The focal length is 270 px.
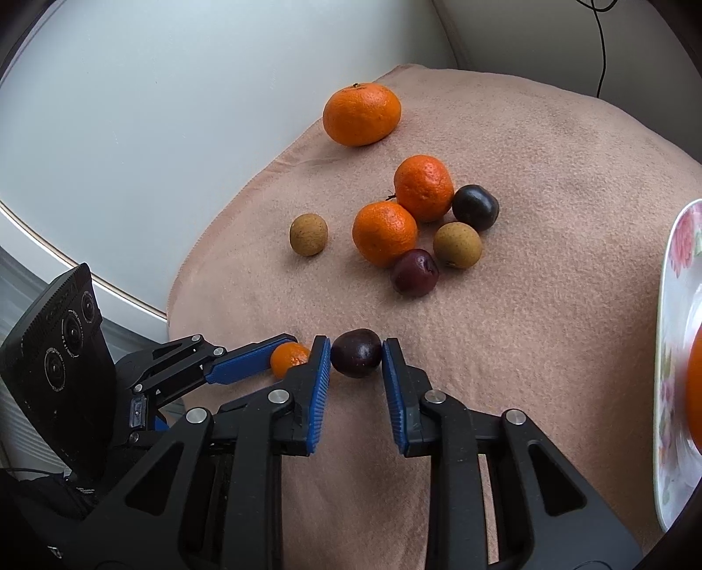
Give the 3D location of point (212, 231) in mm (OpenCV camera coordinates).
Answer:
(-158, -51, 274)

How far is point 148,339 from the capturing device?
28.0cm

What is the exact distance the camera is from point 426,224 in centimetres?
15.8

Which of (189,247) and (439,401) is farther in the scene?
(189,247)

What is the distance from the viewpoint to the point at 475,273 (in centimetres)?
13.1

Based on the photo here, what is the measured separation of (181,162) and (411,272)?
25.2cm

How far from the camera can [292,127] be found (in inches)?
10.88

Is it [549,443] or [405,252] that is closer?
[549,443]

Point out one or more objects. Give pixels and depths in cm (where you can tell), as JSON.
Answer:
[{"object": "dark plum", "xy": [356, 353], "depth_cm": 11.3}, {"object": "plate", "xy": [671, 307]}]

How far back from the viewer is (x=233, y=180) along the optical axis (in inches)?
10.54

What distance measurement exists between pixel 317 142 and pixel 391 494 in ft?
1.035

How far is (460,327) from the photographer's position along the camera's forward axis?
0.395 ft

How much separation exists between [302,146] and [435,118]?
153 millimetres

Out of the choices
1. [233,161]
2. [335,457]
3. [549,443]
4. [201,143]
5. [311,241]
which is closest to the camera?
[549,443]

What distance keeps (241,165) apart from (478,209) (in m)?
0.250

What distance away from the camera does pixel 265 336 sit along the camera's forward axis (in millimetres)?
173

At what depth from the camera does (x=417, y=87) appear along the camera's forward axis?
0.820ft

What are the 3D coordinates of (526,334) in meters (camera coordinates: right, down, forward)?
(0.080, 0.026, 0.104)
